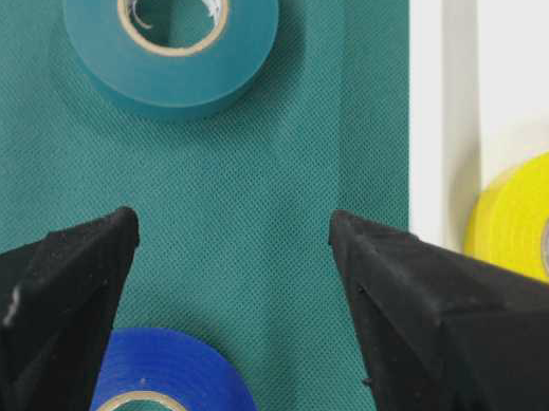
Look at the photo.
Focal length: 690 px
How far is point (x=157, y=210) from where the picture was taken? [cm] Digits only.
23.5
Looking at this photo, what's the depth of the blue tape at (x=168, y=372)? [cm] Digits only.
20.9
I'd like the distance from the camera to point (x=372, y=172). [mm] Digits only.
251
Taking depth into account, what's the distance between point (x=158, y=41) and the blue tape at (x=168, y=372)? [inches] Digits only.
4.6
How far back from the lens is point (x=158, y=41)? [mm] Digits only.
245
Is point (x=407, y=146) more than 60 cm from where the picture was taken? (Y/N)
N
